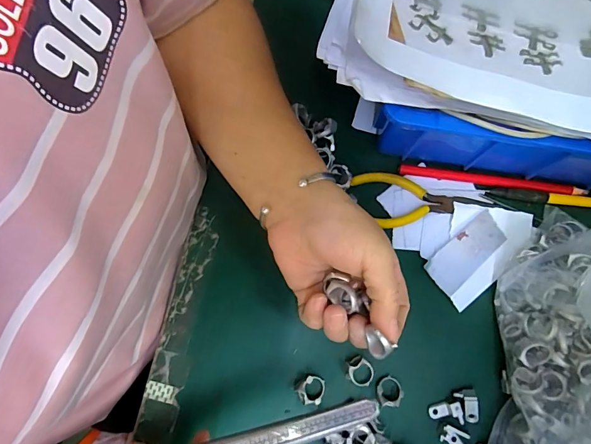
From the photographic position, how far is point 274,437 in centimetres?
22.0

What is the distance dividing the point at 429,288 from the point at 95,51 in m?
0.277

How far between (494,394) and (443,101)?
230mm

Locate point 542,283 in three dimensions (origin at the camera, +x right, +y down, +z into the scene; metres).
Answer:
(0.187, 0.046, 0.281)

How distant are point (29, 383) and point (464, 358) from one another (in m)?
0.295

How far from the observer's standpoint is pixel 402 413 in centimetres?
29.5

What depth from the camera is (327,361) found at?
30.4 cm

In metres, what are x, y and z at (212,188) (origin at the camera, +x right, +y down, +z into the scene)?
(-0.071, -0.028, 0.323)

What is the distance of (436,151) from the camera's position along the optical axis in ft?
1.050

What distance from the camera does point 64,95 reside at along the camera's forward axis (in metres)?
0.155

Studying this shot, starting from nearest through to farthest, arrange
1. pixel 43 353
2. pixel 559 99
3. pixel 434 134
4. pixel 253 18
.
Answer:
pixel 43 353, pixel 559 99, pixel 253 18, pixel 434 134

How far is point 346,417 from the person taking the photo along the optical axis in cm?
21.2

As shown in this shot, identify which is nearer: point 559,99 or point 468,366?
point 559,99

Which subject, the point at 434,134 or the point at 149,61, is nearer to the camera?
the point at 149,61

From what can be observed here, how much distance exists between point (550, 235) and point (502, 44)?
0.527 feet

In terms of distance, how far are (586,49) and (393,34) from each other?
0.132 metres

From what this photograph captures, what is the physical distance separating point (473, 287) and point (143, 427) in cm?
28.5

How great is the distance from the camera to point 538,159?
29.3cm

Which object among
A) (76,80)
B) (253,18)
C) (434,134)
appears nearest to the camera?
(76,80)

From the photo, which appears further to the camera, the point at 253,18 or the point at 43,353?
the point at 253,18

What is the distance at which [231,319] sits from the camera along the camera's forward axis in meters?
0.310

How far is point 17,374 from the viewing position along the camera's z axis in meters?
0.189

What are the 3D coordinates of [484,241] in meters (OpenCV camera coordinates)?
(0.160, 0.017, 0.314)
